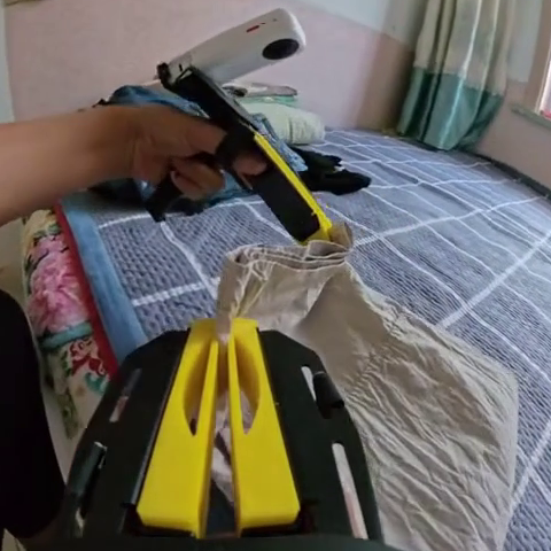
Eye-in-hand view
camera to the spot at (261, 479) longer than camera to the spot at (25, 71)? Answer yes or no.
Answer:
no
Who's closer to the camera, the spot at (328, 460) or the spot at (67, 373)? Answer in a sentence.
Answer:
Of the spot at (328, 460) and the spot at (67, 373), the camera is closer to the spot at (328, 460).
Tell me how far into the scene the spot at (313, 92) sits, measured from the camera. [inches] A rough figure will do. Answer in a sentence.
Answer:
The distance from the camera to the spot at (313, 92) is 54 in.
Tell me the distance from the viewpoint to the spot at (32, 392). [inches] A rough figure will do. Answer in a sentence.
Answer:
The camera is separated from the spot at (32, 392) by 9 in.
